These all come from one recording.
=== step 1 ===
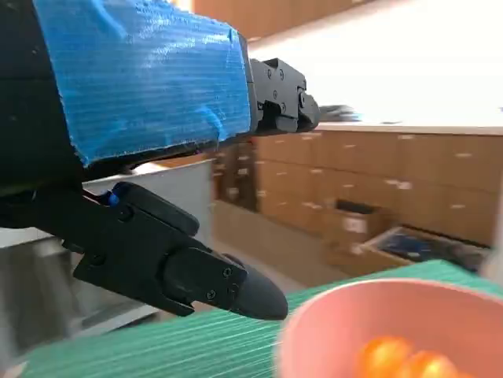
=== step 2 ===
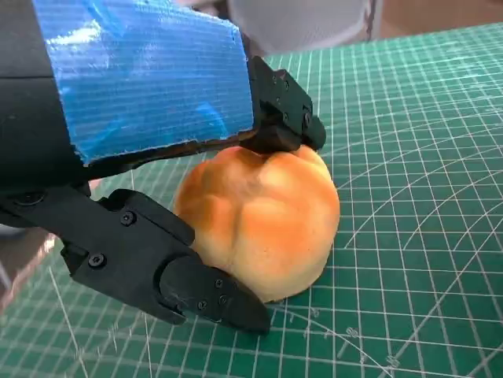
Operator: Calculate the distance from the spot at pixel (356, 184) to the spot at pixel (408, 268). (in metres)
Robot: 0.05m
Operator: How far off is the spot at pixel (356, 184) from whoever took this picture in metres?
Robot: 0.16m
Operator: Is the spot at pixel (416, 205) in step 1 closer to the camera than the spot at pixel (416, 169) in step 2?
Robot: no
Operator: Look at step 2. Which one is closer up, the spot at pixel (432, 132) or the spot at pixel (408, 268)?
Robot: the spot at pixel (408, 268)
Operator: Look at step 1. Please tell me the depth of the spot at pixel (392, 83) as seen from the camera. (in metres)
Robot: 1.89m
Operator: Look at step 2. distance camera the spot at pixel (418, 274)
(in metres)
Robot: 0.12m
